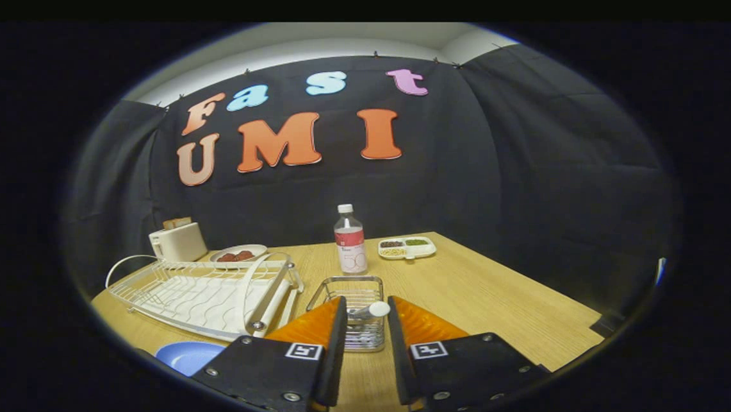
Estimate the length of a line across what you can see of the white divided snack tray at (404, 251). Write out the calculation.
Real size: about 17.8 cm
Edge pixels: (378, 248), (435, 248)
Size in the image = 435 - 378 = 57 px
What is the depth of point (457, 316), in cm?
29.3
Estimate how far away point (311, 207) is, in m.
0.770
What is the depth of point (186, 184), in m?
0.686
